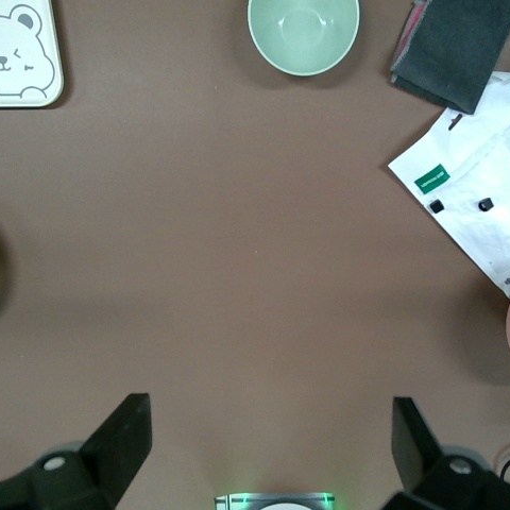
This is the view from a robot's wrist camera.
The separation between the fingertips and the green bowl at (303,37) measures 44.9 cm.
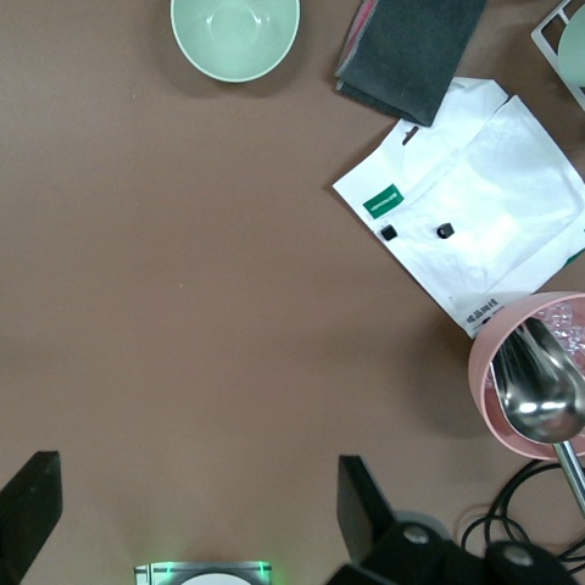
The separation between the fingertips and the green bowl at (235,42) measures 44.7 cm.
